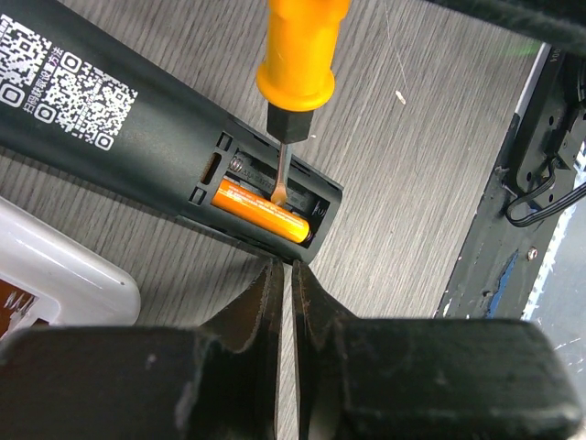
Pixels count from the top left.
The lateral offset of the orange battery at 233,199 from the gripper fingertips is seventeen millimetres to the left.
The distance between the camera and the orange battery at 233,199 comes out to one hundred twenty-four millimetres.
